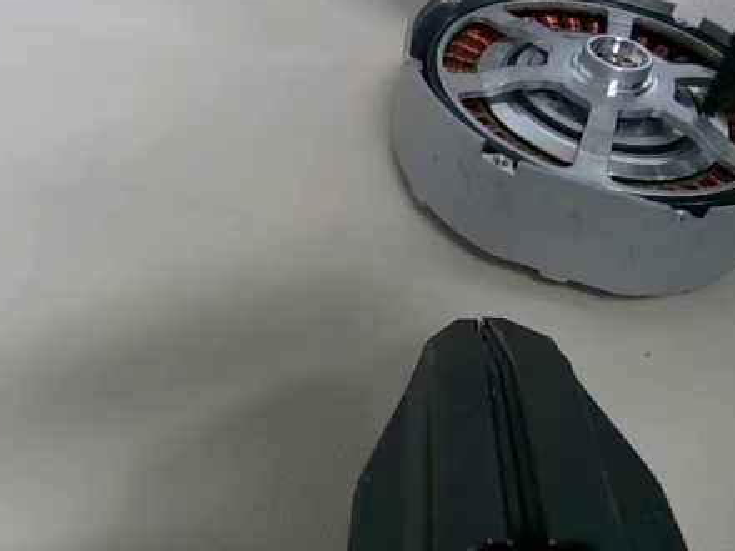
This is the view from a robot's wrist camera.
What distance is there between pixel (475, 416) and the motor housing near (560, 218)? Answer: about 6.5 centimeters
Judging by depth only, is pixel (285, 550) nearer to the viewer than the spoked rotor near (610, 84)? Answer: yes
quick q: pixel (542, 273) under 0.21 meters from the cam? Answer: yes
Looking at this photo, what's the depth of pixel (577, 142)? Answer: about 13.2 centimeters
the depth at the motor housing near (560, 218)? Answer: about 12.3 centimeters
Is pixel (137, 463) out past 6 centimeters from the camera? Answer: yes
